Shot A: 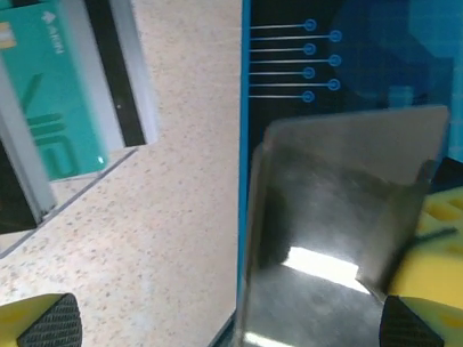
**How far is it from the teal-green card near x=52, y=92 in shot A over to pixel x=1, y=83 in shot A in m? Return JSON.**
{"answer_m": 0.032}

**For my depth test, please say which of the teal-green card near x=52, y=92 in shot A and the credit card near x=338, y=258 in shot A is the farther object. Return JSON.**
{"answer": "teal-green card"}

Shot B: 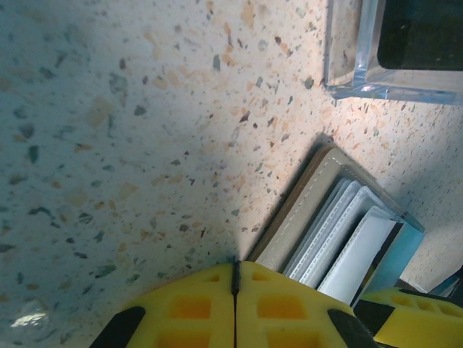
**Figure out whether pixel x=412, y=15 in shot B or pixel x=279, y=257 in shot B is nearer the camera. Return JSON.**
{"answer": "pixel x=412, y=15 in shot B"}

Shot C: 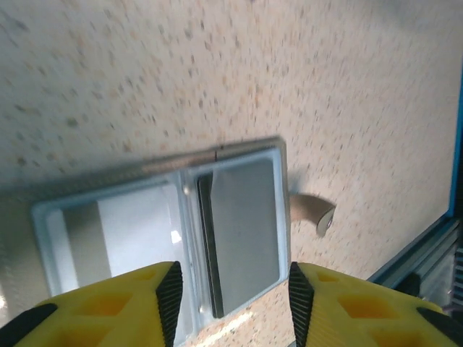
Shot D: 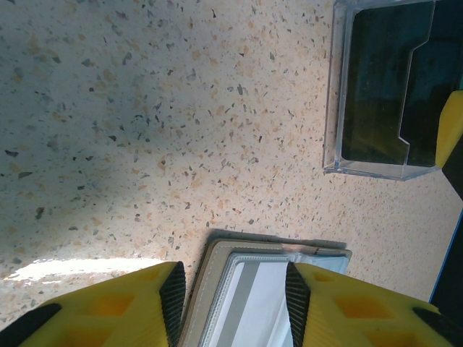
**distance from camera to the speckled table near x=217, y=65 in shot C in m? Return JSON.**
{"answer_m": 0.154}

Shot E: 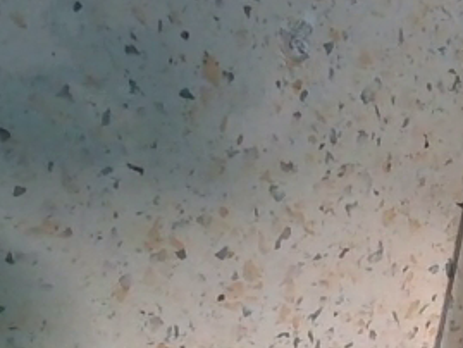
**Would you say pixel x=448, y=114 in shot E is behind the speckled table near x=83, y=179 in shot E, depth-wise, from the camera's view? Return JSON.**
{"answer": true}

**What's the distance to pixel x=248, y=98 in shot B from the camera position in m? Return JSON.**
{"answer_m": 0.068}

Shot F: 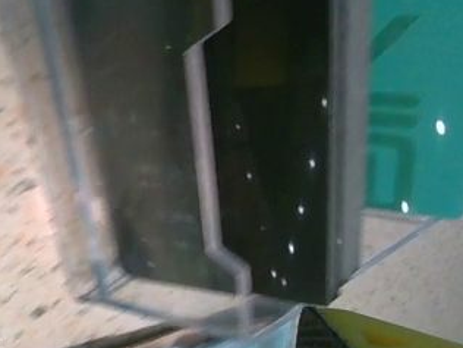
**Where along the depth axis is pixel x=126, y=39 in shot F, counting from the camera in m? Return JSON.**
{"answer_m": 0.110}

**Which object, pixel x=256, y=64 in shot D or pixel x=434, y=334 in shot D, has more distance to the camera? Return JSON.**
{"answer": "pixel x=256, y=64 in shot D"}

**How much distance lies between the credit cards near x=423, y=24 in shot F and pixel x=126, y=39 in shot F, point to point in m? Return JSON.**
{"answer_m": 0.070}

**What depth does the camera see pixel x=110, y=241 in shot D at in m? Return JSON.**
{"answer_m": 0.114}

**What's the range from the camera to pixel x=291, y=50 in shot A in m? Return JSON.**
{"answer_m": 0.693}

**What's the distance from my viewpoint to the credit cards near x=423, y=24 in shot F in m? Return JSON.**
{"answer_m": 0.137}

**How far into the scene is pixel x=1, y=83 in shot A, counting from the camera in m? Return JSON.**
{"answer_m": 0.172}

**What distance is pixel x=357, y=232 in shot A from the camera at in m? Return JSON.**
{"answer_m": 0.105}

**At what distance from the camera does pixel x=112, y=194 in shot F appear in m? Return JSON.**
{"answer_m": 0.137}

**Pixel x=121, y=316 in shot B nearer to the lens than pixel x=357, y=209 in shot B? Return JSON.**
{"answer": true}

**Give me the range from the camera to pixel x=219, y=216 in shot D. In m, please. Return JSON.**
{"answer_m": 0.148}

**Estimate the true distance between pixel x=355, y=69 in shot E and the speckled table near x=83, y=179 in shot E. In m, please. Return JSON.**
{"answer_m": 0.059}

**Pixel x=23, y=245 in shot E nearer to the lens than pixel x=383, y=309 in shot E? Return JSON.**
{"answer": true}

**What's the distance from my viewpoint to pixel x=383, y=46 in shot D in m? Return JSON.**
{"answer_m": 0.171}

